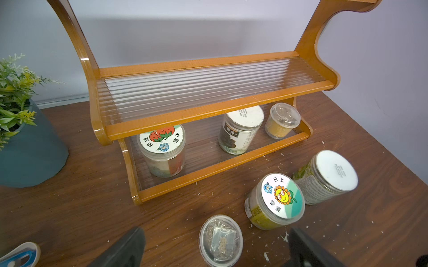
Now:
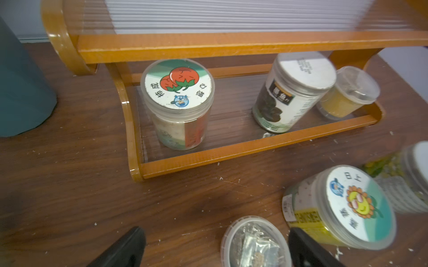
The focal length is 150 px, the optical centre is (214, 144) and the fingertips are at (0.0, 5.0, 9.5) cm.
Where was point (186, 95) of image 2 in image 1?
[167, 143]
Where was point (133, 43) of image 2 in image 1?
[135, 126]
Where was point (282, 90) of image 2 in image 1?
[231, 128]
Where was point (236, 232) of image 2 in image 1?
[207, 226]
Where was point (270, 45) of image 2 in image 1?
[212, 112]
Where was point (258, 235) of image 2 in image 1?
[222, 226]
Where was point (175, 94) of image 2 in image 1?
[160, 143]
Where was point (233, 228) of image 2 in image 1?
[205, 224]
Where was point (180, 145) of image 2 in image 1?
[166, 174]
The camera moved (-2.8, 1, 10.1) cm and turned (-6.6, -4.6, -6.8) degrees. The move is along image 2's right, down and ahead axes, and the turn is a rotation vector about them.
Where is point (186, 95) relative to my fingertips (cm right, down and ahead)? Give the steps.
Same point in image 1: (167, 143)
Lens distortion: small, but non-square pixels can throw off triangulation
Depth by eye ≈ 16.8 cm
Right of the camera ≈ -3.1 cm
Down from the camera ≈ -5.1 cm
Offset = (right, down, depth) - fingertips = (-3.1, -5.1, 16.8) - (0.0, 5.0, 9.5) = (-3.1, -10.1, 7.3) cm
Would the fingertips close on that exact spot? no
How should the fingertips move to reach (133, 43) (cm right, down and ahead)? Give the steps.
Same point in image 1: (135, 126)
Lens distortion: small
With the camera's turn undone = (135, 126) rotated by (6.6, 4.6, 6.8) degrees = (152, 101)
Shift in y = 101 - 43 = 58 px
Pixels from centre = 101 - 144 = -43 px
Depth = (focal length * move down - pixels from centre * move ahead) / shift = (150 * 1 - (-43) * 10.1) / 58 = (150 - (-434.3)) / 58 = 584.3 / 58 = 10.1 cm
Right of the camera ≈ -5.4 cm
Down from the camera ≈ -6.3 cm
Offset = (right, down, depth) - fingertips = (-5.4, -6.3, 10.1) - (0.0, 5.0, 9.5) = (-5.4, -11.3, 0.6) cm
Would the fingertips close on that exact spot? no
